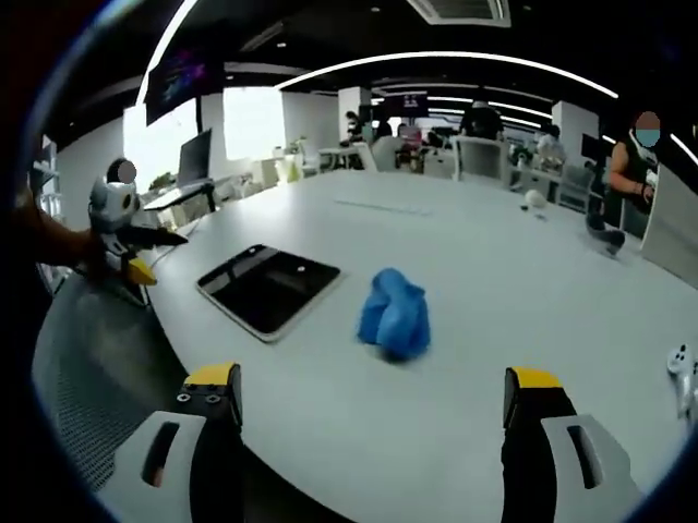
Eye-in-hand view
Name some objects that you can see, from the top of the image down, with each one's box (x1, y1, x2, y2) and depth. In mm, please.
- wall-mounted television: [382, 94, 429, 118], 2375 mm
- computer monitor: [177, 130, 212, 187], 756 mm
- office chair: [452, 136, 512, 187], 1416 mm
- office chair: [371, 136, 404, 172], 1950 mm
- office chair: [299, 139, 321, 178], 3594 mm
- small white object: [525, 190, 547, 208], 675 mm
- black tablet: [197, 245, 340, 342], 316 mm
- blue cloth: [358, 268, 431, 358], 225 mm

